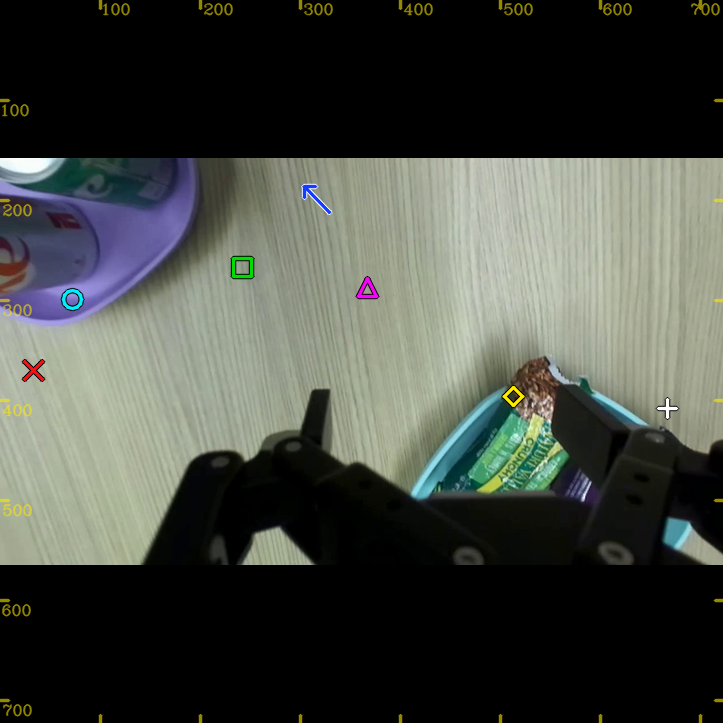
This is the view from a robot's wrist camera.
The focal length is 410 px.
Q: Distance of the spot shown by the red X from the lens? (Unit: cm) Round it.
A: 32
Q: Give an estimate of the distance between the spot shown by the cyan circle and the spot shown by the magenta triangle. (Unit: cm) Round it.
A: 21
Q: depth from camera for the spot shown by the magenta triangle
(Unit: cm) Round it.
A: 29
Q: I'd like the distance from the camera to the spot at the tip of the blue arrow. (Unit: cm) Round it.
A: 28
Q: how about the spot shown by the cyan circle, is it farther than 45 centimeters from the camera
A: nope
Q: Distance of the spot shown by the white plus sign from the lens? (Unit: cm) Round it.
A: 30
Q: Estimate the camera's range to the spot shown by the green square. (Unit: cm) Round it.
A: 29
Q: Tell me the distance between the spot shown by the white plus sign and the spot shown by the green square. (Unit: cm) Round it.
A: 32
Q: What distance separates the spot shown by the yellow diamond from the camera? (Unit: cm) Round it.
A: 27
